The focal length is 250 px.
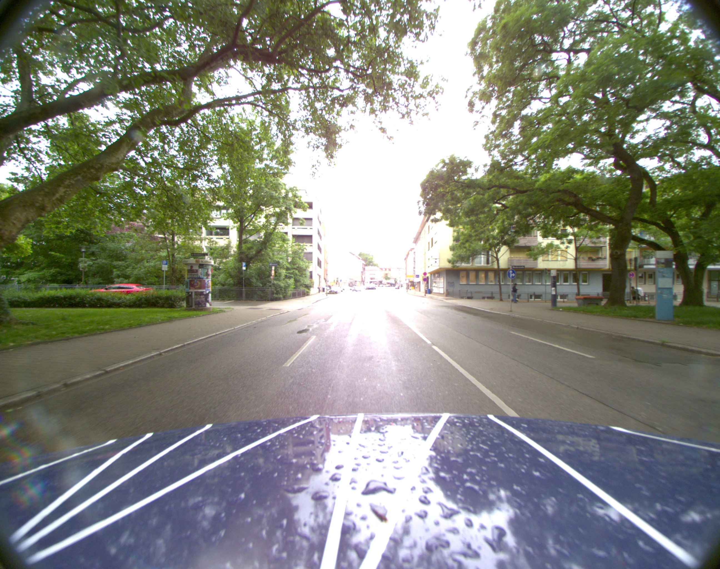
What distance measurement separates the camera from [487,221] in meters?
19.4

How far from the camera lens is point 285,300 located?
24734 mm

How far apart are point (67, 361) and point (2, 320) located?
3.63m

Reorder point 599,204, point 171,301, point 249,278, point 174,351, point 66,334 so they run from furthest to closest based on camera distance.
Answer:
1. point 249,278
2. point 599,204
3. point 171,301
4. point 66,334
5. point 174,351

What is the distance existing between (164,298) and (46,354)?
1124 centimetres

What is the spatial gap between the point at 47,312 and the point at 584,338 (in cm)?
2376

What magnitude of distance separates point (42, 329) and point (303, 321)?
8038 millimetres

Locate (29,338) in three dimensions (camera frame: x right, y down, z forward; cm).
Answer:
(-853, 131, 648)

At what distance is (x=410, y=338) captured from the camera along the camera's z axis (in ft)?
25.5

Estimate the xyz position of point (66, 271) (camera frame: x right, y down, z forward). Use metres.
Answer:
(-28.31, -1.51, 24.30)

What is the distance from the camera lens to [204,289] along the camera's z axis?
13.5 meters

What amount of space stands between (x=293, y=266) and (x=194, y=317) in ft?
65.1

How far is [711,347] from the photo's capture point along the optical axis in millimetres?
6706

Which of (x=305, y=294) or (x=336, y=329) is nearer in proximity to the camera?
(x=336, y=329)

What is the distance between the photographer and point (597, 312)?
13001 mm

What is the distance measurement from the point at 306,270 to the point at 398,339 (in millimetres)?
27368

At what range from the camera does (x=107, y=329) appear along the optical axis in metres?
8.20

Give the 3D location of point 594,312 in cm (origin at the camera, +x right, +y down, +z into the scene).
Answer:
(1205, 128, 1308)

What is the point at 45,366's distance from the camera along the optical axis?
514 centimetres

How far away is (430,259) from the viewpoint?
4114 cm

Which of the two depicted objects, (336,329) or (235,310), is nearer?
(336,329)

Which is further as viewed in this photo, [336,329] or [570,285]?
[570,285]

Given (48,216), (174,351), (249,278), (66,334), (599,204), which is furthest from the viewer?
(249,278)
